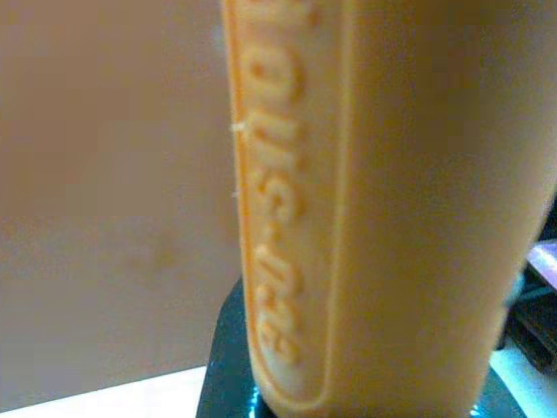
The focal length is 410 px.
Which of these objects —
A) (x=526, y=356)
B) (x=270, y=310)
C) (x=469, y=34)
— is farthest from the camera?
(x=526, y=356)

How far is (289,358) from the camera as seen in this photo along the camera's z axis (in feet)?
0.210

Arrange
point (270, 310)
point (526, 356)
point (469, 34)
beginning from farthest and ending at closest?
point (526, 356) → point (270, 310) → point (469, 34)

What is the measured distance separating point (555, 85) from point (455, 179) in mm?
14

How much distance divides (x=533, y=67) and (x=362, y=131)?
18 millimetres

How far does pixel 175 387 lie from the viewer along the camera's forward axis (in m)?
0.885

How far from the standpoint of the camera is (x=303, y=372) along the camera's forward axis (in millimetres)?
63

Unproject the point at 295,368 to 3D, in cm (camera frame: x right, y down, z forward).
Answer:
(0.3, 2.5, 6.4)

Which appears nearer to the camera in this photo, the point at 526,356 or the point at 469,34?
the point at 469,34

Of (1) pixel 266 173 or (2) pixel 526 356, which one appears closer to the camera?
(1) pixel 266 173

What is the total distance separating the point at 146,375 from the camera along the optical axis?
3.224 ft

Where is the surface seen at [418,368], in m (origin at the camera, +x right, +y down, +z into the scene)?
(0.019, 0.022, 0.055)

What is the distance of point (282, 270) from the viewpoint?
2.31 inches

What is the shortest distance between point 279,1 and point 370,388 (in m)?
0.052

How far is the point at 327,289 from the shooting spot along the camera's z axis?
0.054 metres

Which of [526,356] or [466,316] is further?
[526,356]

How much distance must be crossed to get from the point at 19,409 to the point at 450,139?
3.671 feet

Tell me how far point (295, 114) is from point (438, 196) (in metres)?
0.019

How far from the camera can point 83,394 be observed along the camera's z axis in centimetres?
91.3

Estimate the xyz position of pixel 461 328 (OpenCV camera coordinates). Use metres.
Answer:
(0.024, 0.016, 0.053)

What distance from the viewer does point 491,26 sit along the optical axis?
0.119ft

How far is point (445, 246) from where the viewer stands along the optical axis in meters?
0.047
